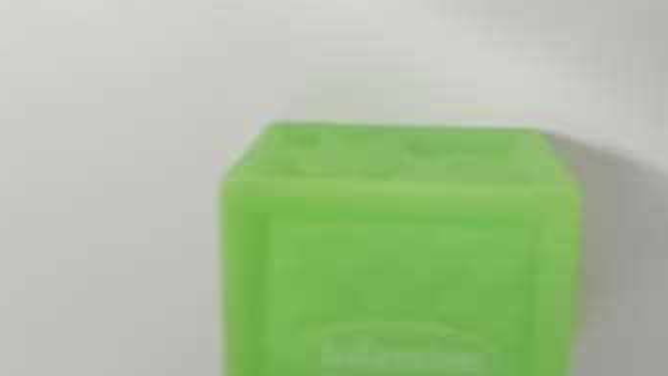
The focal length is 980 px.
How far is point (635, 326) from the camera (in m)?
0.207
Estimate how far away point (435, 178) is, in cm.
15.4
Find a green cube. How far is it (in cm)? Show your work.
Location: (402, 260)
Edges: (225, 313), (574, 321)
Size in the image = sqrt((574 - 225)^2 + (321 - 313)^2) = 349 px
True size: about 5.4 cm
Depth = focal length * true size / size in the image = 980 * 5.4 / 349 = 15.2 cm
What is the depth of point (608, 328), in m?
0.207
